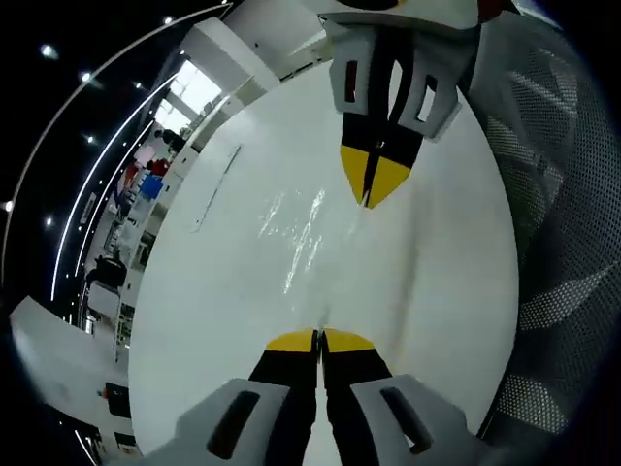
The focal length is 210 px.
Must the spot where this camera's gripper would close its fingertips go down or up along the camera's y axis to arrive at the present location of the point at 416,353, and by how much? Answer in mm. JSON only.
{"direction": "down", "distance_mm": 47}

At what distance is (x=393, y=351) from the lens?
14.2 centimetres

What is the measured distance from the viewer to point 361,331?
0.166m

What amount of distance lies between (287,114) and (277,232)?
15.38 inches

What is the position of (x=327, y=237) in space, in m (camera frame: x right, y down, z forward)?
(0.014, 0.004, 0.234)

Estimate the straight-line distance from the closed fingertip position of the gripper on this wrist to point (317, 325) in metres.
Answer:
0.079

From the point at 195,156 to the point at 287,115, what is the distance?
2218 millimetres

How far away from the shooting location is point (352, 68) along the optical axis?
9.3cm

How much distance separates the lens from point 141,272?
5.072ft

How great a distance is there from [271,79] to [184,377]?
4617mm

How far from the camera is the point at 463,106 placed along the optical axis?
7.79 inches

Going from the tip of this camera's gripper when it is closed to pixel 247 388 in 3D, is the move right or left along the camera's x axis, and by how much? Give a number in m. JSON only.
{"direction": "left", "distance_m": 0.020}

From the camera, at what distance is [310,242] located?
246 mm

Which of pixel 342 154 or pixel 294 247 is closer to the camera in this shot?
pixel 342 154

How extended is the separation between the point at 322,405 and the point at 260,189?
349 millimetres

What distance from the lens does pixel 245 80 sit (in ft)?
9.945

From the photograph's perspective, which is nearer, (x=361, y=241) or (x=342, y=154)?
(x=342, y=154)

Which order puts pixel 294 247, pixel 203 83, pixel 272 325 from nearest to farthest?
1. pixel 272 325
2. pixel 294 247
3. pixel 203 83

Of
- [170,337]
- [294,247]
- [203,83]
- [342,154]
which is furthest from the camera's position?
[203,83]

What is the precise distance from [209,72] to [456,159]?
15.816 ft

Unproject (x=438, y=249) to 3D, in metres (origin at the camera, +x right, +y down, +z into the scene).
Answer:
(0.109, 0.015, 0.159)

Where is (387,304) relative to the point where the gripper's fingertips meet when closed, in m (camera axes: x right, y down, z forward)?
(0.066, 0.011, 0.040)

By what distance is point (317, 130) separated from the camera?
1.176ft

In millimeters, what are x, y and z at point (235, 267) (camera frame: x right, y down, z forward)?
(-128, 54, 307)

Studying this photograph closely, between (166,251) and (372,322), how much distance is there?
2.405 feet

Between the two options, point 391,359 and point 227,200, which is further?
point 227,200

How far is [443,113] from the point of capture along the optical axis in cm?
8.0
